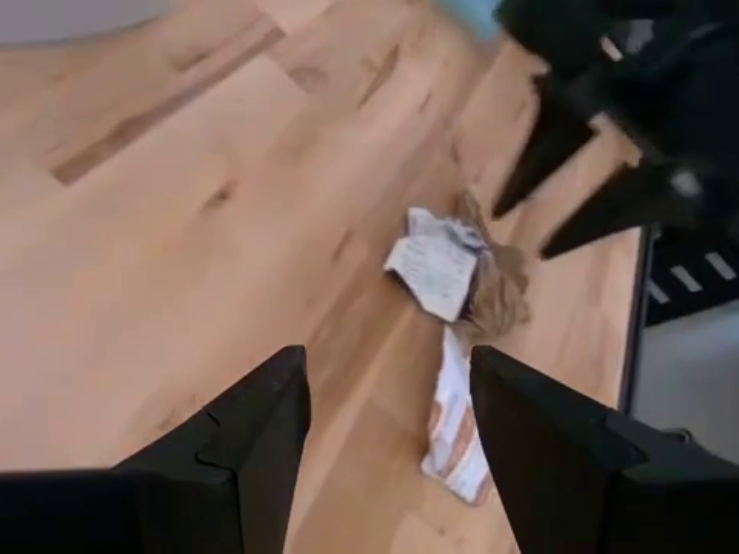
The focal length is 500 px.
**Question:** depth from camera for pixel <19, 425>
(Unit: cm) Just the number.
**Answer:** 18.0

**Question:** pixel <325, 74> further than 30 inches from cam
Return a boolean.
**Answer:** False

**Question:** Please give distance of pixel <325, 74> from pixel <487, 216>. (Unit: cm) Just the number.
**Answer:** 16.1

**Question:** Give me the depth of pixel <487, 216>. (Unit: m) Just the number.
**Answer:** 0.392

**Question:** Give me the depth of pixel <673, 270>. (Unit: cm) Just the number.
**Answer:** 69.7

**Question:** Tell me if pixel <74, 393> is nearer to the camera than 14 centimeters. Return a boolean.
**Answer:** False

